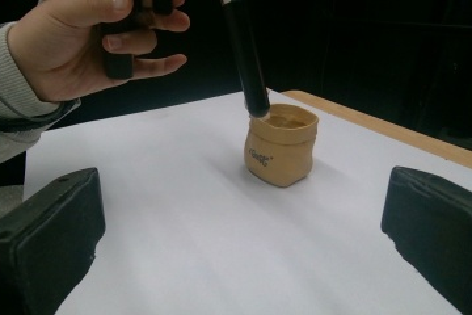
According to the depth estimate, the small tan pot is 30.6 cm from the camera.
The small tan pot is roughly 7.5 cm across.
